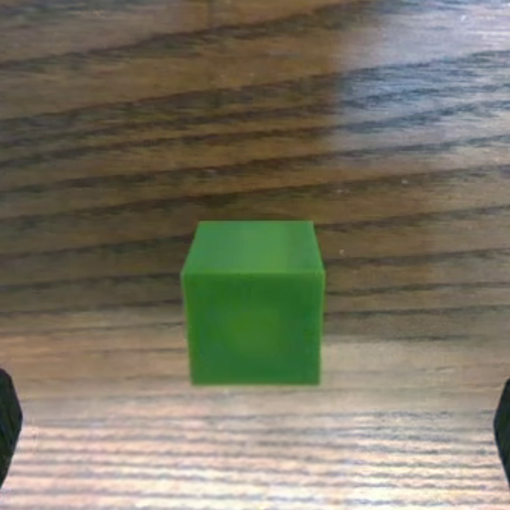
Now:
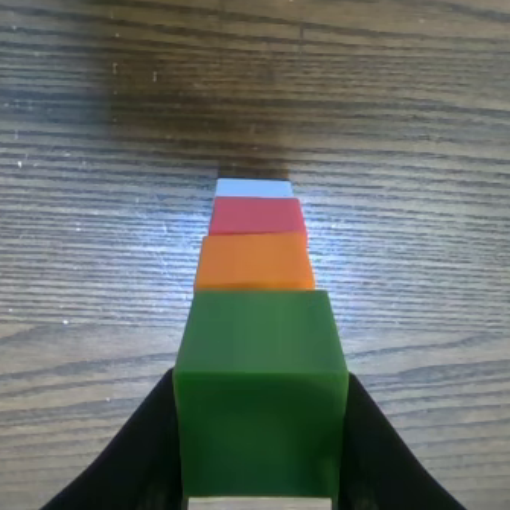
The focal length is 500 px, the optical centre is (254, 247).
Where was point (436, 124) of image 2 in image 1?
out of view
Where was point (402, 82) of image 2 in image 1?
out of view
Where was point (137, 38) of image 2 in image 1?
out of view
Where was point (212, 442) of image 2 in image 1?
moved
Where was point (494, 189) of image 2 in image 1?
out of view
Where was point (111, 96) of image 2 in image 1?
out of view
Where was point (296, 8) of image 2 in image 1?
out of view
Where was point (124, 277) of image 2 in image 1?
out of view
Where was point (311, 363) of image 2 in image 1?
moved
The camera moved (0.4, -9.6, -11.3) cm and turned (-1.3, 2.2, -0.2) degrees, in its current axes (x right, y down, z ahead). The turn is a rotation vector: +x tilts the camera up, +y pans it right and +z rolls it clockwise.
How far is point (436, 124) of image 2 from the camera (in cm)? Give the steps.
In image 1: out of view, so can't triangulate
Depth by eye ≈ 17.0 cm
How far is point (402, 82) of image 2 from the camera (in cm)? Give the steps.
In image 1: out of view, so can't triangulate
Depth by eye ≈ 16.4 cm
